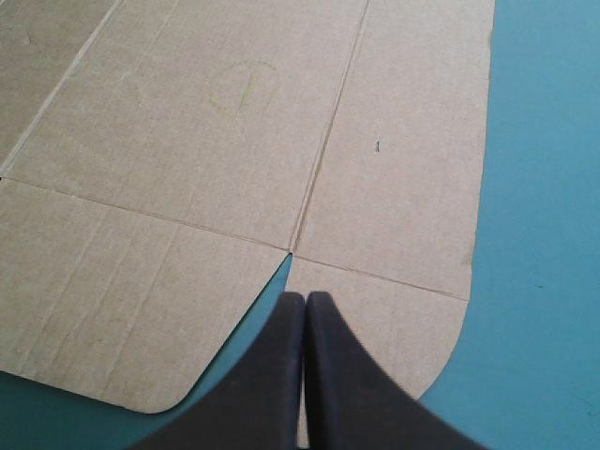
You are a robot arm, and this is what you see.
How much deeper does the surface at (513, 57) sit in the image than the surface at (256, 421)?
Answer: ~263 millimeters
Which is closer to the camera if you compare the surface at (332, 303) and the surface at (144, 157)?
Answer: the surface at (332, 303)
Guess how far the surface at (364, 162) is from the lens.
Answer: ~281 millimeters
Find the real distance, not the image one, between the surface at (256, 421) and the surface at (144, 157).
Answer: ~237 millimeters
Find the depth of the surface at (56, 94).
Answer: ~299 millimeters
